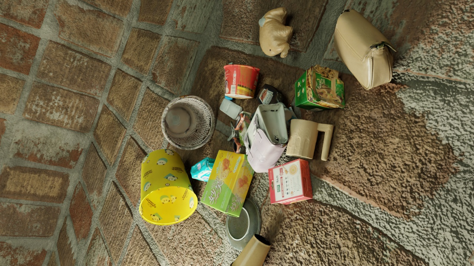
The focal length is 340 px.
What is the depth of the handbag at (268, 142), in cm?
105.0
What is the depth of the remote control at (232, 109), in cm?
135.8
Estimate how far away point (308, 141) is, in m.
0.935
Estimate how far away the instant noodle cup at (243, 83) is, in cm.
125.7
